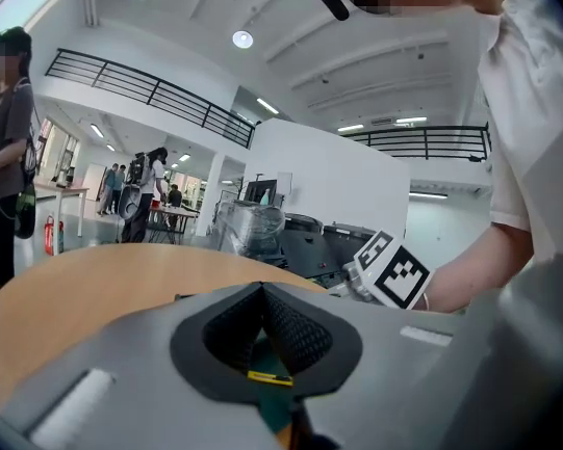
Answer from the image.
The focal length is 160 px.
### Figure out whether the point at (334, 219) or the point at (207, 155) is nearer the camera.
The point at (334, 219)

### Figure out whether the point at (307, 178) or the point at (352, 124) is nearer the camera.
The point at (307, 178)

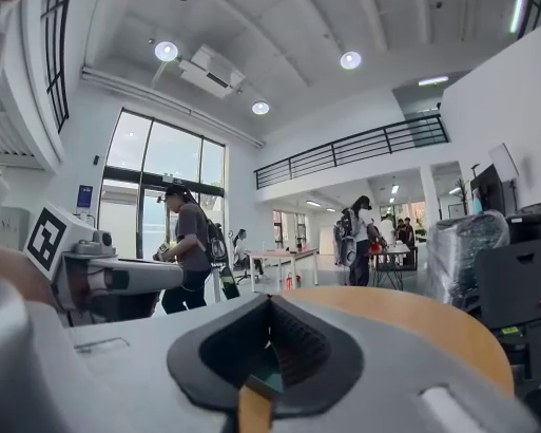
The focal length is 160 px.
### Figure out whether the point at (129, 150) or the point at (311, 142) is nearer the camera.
The point at (129, 150)

